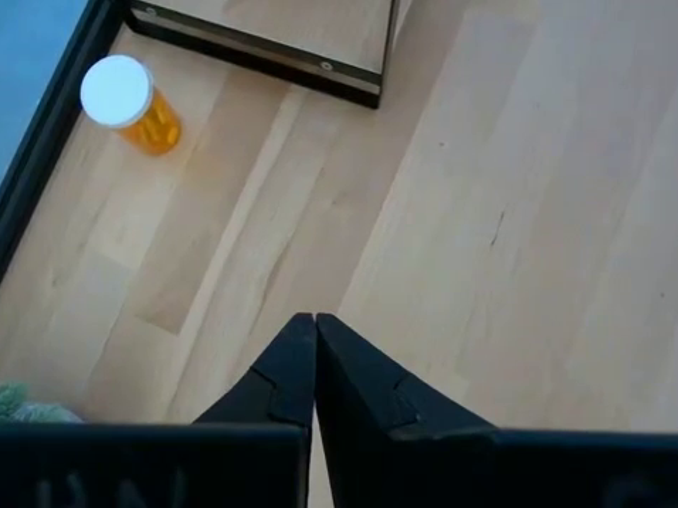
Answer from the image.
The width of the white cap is 0.05 meters.
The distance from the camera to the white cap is 0.28 meters.
